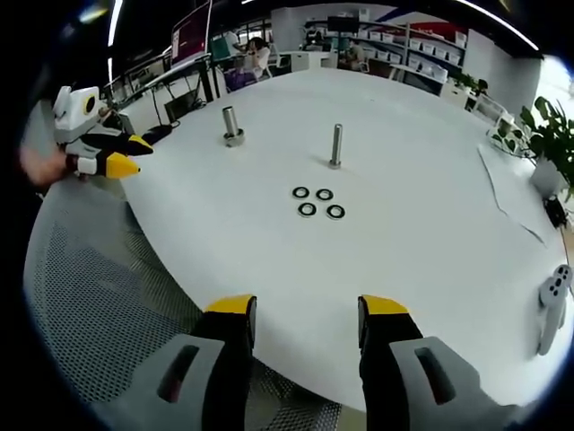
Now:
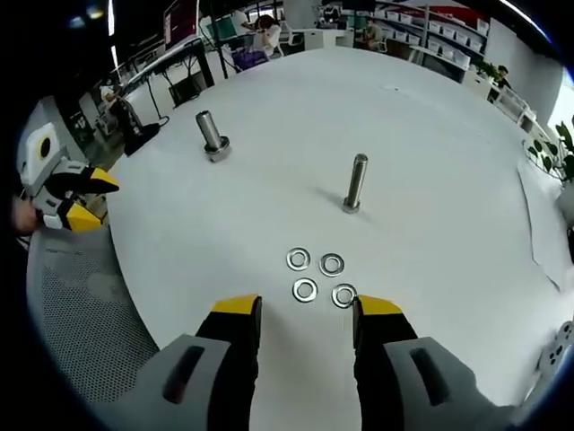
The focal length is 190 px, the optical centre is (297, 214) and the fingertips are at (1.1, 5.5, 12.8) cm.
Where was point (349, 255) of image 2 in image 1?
[336, 190]
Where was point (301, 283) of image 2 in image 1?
[304, 206]
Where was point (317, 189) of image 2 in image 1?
[311, 157]
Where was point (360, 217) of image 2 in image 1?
[343, 171]
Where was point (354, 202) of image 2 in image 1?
[336, 160]
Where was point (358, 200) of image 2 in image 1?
[339, 160]
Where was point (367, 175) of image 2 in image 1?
[344, 139]
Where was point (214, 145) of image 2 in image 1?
[233, 133]
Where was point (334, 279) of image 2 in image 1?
[327, 203]
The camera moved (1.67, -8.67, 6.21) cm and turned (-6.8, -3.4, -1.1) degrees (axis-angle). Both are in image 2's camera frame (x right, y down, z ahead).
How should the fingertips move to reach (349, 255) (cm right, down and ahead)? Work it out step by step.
Match in image 1: (336, 190)
Lens distortion: small
Corrected for the turn = (336, 190) rotated by (6.8, 3.4, 1.1) degrees = (350, 167)
Parallax in y = 167 - 255 = -88 px
Pixels from centre = 167 - 214 = -47 px
Depth = (focal length * move down - pixels from centre * move ahead) / parallax = (190 * (-8.67) - (-47) * 6.21) / (-88) = (-1647.3 - (-291.87)) / (-88) = -1355.43 / (-88) = 15.4 cm
Right of the camera ≈ 4.4 cm
Down from the camera ≈ 3.5 cm
From the fingertips = (right, down, depth) - fingertips = (4.4, 3.5, 15.4) - (1.1, 5.5, 12.8) = (3.3, -2.0, 2.6) cm
Between the fingers? no
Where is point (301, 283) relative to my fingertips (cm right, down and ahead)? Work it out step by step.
Match in image 1: (304, 206)
Lens distortion: small
Corrected for the turn = (304, 206) rotated by (6.8, 3.4, 1.1) degrees = (316, 183)
Parallax in y = 183 - 283 = -100 px
Pixels from centre = 183 - 214 = -31 px
Depth = (focal length * move down - pixels from centre * move ahead) / parallax = (190 * (-8.67) - (-31) * 6.21) / (-100) = (-1647.3 - (-192.51)) / (-100) = -1454.79 / (-100) = 14.5 cm
Right of the camera ≈ 0.3 cm
Down from the camera ≈ 5.6 cm
From the fingertips = (right, down, depth) - fingertips = (0.3, 5.6, 14.5) - (1.1, 5.5, 12.8) = (-0.8, 0.1, 1.7) cm
Between the fingers? no
